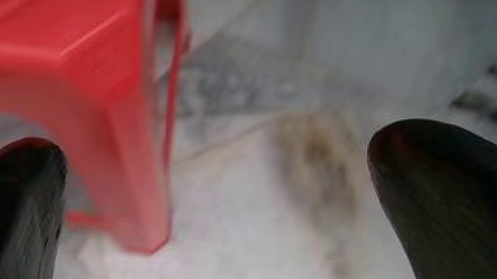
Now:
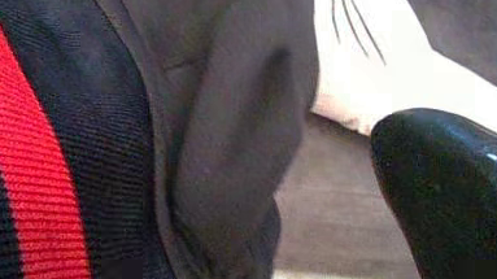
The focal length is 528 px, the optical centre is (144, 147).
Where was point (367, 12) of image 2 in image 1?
out of view
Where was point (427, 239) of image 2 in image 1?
on the gripper
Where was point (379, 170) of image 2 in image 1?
on the gripper
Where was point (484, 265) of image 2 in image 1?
on the gripper
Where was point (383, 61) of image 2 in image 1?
out of view
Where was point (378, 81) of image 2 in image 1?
out of view
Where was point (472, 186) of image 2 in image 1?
on the gripper
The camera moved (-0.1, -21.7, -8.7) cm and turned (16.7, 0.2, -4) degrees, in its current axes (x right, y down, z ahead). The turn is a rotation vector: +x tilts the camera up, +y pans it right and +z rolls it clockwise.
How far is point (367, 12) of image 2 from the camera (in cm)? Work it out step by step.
In image 1: out of view, so can't triangulate
Depth ≈ 50.3 cm
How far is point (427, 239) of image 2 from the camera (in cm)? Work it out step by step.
In image 1: it moves with the camera, so can't triangulate
Depth ≈ 8.7 cm
